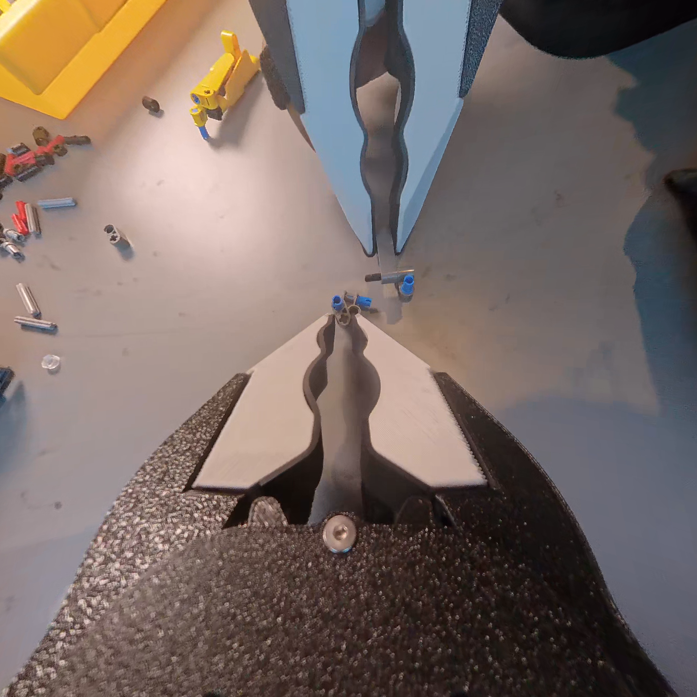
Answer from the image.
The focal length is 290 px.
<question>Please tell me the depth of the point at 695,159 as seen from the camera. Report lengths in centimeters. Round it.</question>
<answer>Its depth is about 18 centimeters.</answer>
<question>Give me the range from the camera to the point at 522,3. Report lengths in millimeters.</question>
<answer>Somewhere near 202 millimeters.</answer>
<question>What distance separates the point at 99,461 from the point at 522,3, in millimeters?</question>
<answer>About 392 millimeters apart.</answer>
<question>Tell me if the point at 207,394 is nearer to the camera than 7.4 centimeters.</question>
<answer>no</answer>
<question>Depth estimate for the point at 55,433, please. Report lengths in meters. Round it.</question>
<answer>It's 0.16 meters away.</answer>
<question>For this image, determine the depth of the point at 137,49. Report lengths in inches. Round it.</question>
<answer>It's 9 inches away.</answer>
